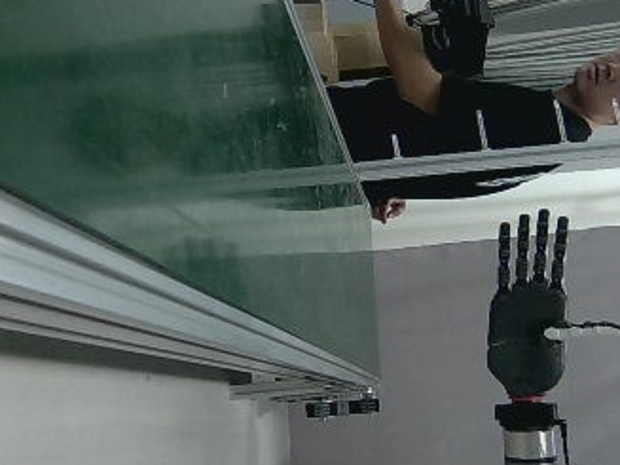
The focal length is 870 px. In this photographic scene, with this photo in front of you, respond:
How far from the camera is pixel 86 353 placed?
0.745 meters

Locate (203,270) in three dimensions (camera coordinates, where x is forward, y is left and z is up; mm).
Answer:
(365, 44, -16)

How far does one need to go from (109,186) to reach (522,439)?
108.2 cm

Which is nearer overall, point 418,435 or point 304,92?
point 304,92

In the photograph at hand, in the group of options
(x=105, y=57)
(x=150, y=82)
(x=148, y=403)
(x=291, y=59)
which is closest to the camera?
(x=105, y=57)

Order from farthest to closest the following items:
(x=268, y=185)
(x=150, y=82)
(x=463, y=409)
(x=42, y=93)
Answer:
1. (x=463, y=409)
2. (x=268, y=185)
3. (x=150, y=82)
4. (x=42, y=93)

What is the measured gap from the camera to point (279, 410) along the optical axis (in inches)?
62.37

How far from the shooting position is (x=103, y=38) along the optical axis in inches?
10.44

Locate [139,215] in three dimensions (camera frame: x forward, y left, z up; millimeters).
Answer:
(287, 55, 6)

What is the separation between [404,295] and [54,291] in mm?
1435

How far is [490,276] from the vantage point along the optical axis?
63.48 inches

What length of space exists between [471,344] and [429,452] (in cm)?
21.1

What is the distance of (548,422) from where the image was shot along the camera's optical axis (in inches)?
48.20

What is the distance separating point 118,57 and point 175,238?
0.076 m

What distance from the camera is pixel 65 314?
0.824ft

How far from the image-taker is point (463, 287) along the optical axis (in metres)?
1.618

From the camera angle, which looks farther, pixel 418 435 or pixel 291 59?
pixel 418 435

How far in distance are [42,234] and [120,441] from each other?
24.70 inches

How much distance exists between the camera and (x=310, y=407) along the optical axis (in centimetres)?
132.9

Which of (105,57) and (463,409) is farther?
(463,409)

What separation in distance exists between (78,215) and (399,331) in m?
1.424

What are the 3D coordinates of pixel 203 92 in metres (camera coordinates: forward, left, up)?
(0.384, 0.046, 0.061)

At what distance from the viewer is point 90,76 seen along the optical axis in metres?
0.253
